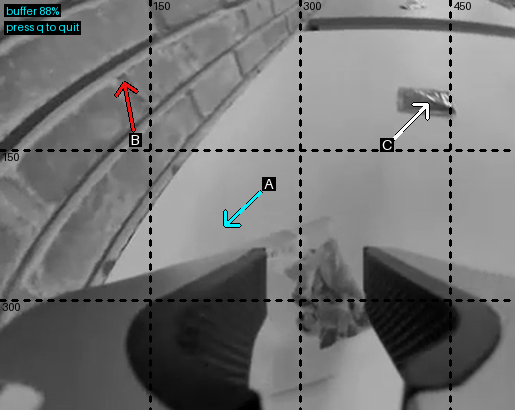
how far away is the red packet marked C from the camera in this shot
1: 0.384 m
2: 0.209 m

2

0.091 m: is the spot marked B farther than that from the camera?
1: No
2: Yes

2

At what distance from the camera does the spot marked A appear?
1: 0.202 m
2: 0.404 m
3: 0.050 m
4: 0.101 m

1

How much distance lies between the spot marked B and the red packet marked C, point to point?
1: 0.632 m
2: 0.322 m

2

